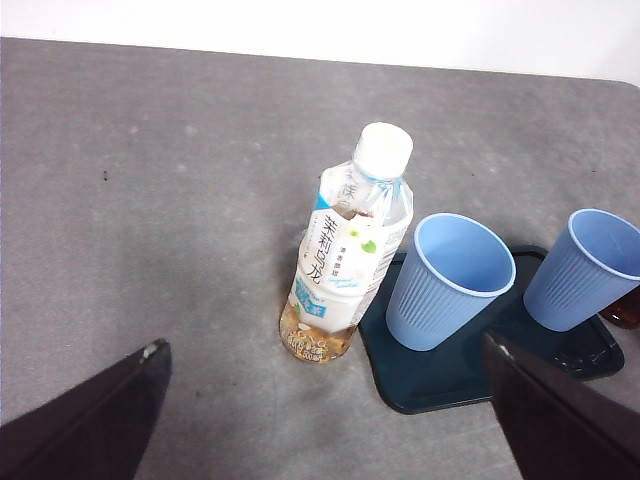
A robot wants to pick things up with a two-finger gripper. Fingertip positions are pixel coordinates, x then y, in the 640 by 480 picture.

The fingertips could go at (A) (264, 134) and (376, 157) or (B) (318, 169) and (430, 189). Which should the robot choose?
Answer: B

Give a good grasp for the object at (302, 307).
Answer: [[315, 174], [432, 185]]

